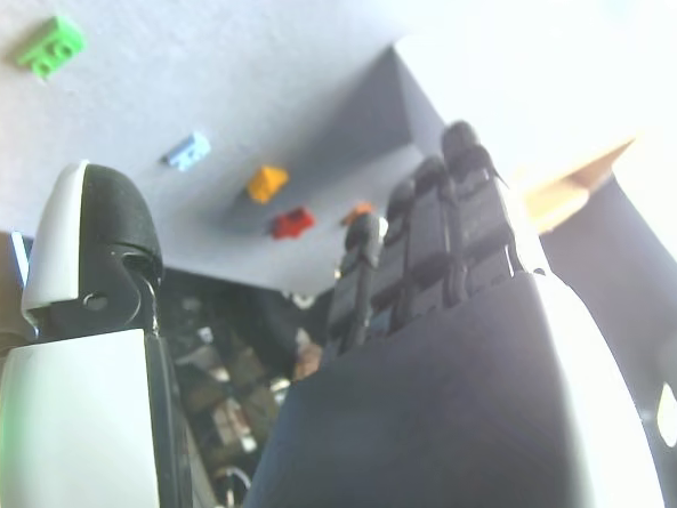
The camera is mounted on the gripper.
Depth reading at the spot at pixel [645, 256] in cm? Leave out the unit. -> 55.8
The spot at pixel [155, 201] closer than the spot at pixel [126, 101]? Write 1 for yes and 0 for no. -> 0
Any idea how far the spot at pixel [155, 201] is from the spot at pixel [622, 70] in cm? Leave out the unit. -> 40.0
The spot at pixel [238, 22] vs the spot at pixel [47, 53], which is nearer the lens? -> spot at pixel [47, 53]
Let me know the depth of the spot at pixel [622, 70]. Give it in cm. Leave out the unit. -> 26.2
